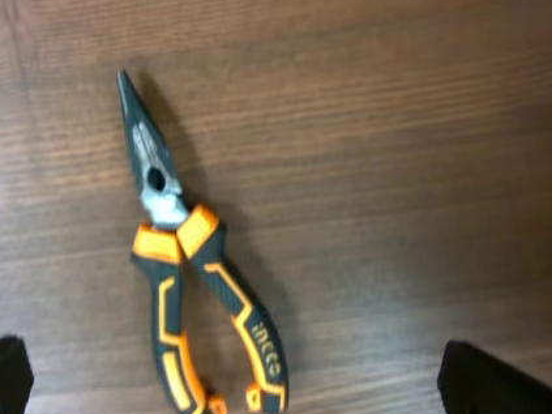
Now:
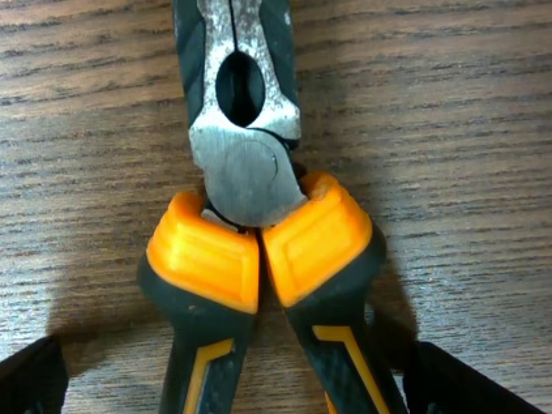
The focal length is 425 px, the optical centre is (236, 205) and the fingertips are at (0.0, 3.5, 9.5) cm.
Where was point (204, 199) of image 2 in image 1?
[150, 220]
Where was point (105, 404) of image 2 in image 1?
[111, 330]
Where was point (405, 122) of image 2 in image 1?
[232, 187]
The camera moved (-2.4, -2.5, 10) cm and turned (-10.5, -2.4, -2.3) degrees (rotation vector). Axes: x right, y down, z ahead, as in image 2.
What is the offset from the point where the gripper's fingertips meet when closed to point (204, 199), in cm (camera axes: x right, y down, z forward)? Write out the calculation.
In image 1: (150, 220)
Lens distortion: small
Without the rotation = (150, 220) rotated by (10.5, 2.4, 2.3) degrees = (169, 139)
Parallax in y = 139 - 199 = -60 px
Pixels from centre = 139 - 205 = -66 px
Depth = (focal length * move down - pixels from centre * move ahead) / parallax = (425 * (-2.5) - (-66) * 10) / (-60) = (-1062.5 - (-660)) / (-60) = -402.5 / (-60) = 6.7 cm
Right of the camera = (x - centre x) * depth / focal length = (204 - 236) * 6.7 / 425 = -0.5 cm
Down from the camera = (y - centre y) * depth / focal length = (199 - 205) * 6.7 / 425 = -0.1 cm
Offset = (right, down, depth) - fingertips = (-0.5, -0.1, 6.7) - (0.0, 3.5, 9.5) = (-0.5, -3.6, -2.8) cm
Between the fingers? no
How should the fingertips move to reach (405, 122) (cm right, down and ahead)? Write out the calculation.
In image 1: (232, 187)
Lens distortion: small
Without the rotation = (232, 187) rotated by (10.5, 2.4, 2.3) degrees = (252, 108)
Parallax in x = 252 - 405 = -153 px
Pixels from centre = 252 - 236 = 16 px
Depth = (focal length * move right - pixels from centre * move ahead) / parallax = (425 * (-2.4) - 16 * 10) / (-153) = (-1020 - 160) / (-153) = -1180 / (-153) = 7.7 cm
Right of the camera = (x - centre x) * depth / focal length = (405 - 236) * 7.7 / 425 = 3.1 cm
Down from the camera = (y - centre y) * depth / focal length = (122 - 205) * 7.7 / 425 = -1.5 cm
Offset = (right, down, depth) - fingertips = (3.1, -1.5, 7.7) - (0.0, 3.5, 9.5) = (3.1, -5.0, -1.8) cm
Between the fingers? no
